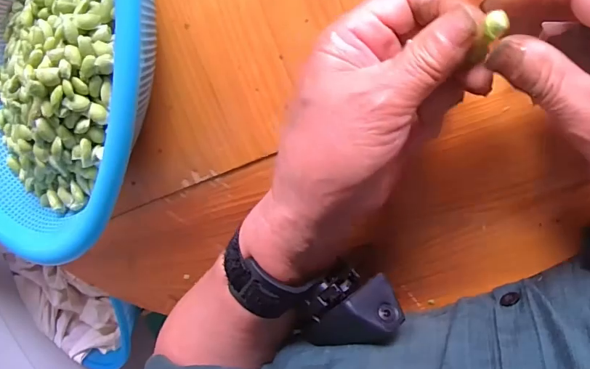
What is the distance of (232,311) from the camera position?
0.248m

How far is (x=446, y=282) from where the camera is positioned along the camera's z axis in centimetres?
28.3

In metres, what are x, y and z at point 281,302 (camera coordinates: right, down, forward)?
(-0.010, 0.060, 0.226)

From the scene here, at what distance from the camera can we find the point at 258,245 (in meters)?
0.218

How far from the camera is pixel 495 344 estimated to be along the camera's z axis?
0.211m

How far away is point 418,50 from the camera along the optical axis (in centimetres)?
17.4

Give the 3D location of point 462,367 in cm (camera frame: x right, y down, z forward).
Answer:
(7.6, 9.7, 20.6)

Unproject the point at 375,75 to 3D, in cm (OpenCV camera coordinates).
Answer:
(3.2, -4.4, 17.6)

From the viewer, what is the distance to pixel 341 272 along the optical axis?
0.793ft

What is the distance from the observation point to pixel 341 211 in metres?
0.199

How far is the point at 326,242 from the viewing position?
216 millimetres

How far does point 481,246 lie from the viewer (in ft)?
0.872
